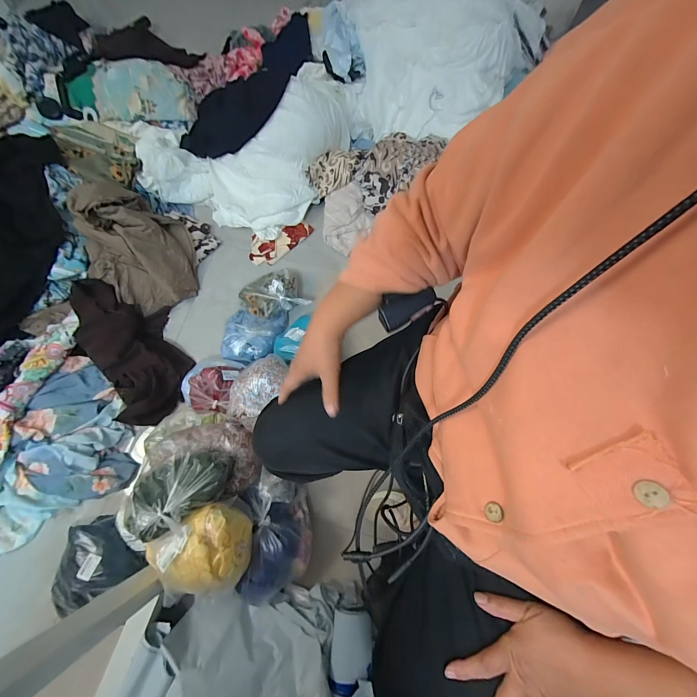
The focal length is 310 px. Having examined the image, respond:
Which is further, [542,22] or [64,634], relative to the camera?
[542,22]

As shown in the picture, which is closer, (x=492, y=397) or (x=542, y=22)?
(x=492, y=397)

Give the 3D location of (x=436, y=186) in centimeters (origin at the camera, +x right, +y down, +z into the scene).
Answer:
(8.4, -15.4, 29.9)

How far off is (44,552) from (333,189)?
139.8 cm

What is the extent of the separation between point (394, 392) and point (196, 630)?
790 millimetres

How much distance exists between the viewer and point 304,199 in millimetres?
1101

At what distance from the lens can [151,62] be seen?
3.592 feet

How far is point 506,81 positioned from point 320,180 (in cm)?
78.1

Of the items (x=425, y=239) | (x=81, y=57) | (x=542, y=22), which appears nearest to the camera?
(x=425, y=239)

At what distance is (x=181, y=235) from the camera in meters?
1.047

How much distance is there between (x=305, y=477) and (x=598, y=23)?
563 millimetres

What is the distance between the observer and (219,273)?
1.087 m

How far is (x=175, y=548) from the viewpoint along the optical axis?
2.127 feet

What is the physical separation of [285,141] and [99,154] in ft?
2.127

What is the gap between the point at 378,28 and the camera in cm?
108.7

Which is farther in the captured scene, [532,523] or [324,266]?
[324,266]

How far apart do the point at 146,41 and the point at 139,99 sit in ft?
1.385

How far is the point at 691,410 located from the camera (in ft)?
0.509

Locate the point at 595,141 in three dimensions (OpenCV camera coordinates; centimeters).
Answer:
(13.6, -11.4, 17.2)

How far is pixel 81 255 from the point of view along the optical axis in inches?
37.55

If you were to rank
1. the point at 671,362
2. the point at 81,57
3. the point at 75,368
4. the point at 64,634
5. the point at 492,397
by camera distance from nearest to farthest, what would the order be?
the point at 671,362 → the point at 492,397 → the point at 64,634 → the point at 75,368 → the point at 81,57

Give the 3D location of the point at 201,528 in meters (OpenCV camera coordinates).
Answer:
(-0.308, 0.376, 0.657)

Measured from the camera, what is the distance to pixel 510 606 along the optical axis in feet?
1.203
